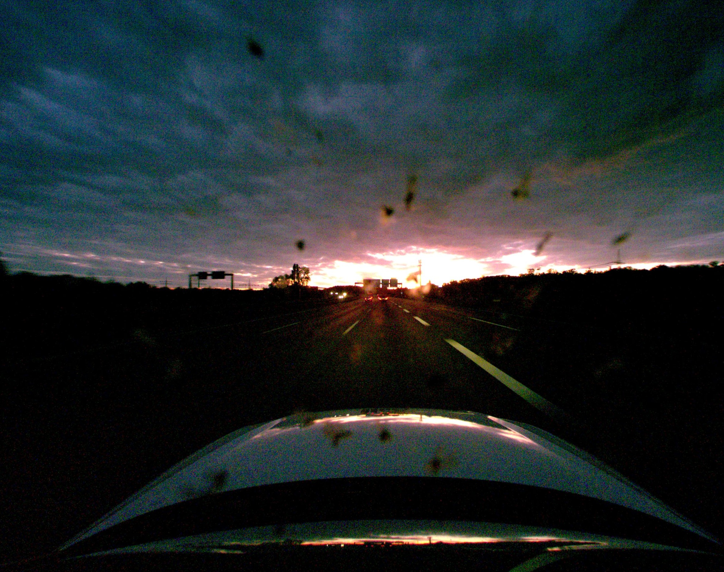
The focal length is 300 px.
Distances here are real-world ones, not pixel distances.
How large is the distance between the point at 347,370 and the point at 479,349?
3878 millimetres

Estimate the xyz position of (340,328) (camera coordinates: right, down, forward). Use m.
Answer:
(-0.94, 2.01, 14.32)

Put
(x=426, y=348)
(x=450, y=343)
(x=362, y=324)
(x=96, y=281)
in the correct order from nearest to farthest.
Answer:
(x=426, y=348)
(x=450, y=343)
(x=362, y=324)
(x=96, y=281)

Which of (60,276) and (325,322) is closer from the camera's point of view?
(325,322)

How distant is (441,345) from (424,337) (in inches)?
67.9

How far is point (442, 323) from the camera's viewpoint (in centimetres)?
1488

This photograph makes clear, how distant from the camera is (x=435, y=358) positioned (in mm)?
6892

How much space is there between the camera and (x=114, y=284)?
207 ft

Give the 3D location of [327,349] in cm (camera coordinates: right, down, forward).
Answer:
(-93, 180, 858)

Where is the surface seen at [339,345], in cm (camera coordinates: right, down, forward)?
(-66, 182, 928)

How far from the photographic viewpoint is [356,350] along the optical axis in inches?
327

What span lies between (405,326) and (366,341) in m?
4.83

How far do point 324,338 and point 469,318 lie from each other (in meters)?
10.5

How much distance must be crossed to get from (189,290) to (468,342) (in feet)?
259

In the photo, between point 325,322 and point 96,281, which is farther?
point 96,281

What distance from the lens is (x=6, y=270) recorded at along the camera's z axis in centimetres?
4720

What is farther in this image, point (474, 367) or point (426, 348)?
point (426, 348)

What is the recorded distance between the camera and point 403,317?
19.6 m

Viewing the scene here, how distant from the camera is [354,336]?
1133 cm

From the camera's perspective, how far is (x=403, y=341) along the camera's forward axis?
376 inches

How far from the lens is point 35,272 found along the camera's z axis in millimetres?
51229

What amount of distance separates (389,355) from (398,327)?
251 inches

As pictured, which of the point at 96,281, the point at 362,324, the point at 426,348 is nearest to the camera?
the point at 426,348
